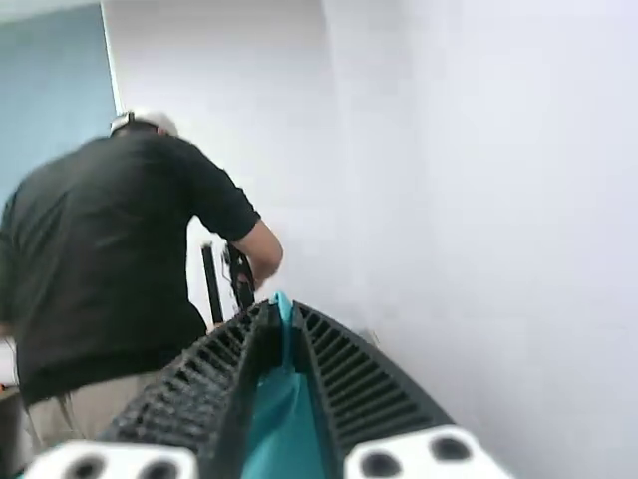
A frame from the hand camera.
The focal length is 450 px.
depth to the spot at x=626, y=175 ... 57.1 centimetres
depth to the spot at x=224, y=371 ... 10.0 centimetres
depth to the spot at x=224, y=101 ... 145.9 centimetres
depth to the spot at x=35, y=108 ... 162.8 centimetres
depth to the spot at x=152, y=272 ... 70.1 centimetres
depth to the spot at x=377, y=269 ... 136.4 centimetres
